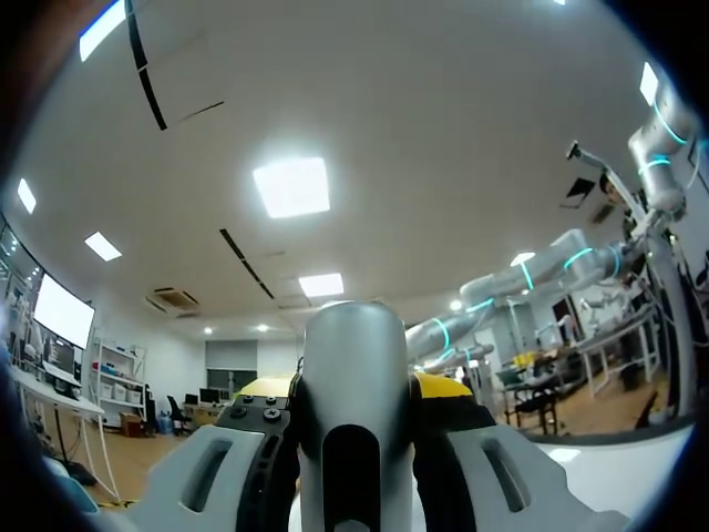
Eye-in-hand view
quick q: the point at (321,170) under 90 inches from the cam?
yes
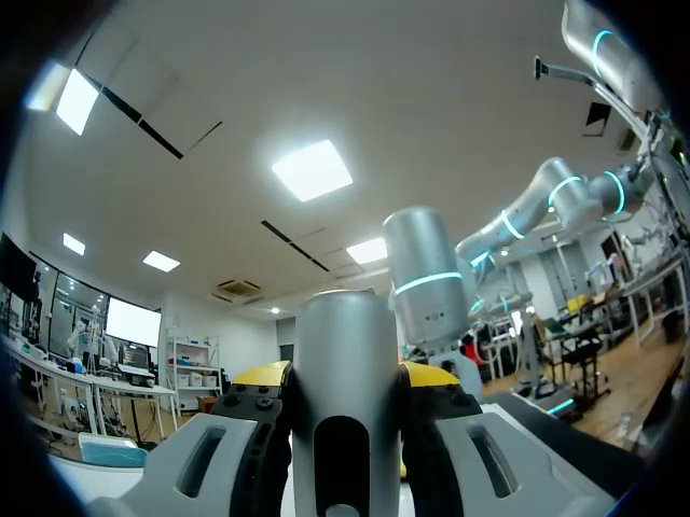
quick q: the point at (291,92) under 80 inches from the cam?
yes
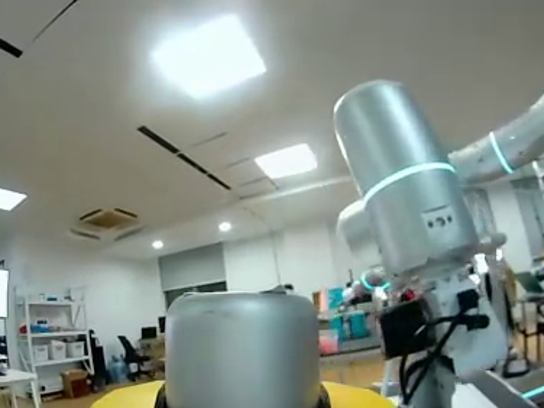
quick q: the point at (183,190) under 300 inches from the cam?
yes
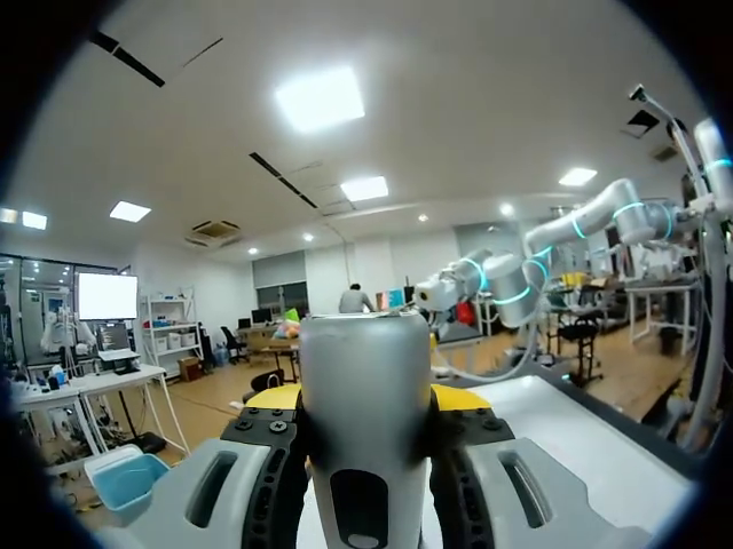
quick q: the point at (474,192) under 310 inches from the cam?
yes
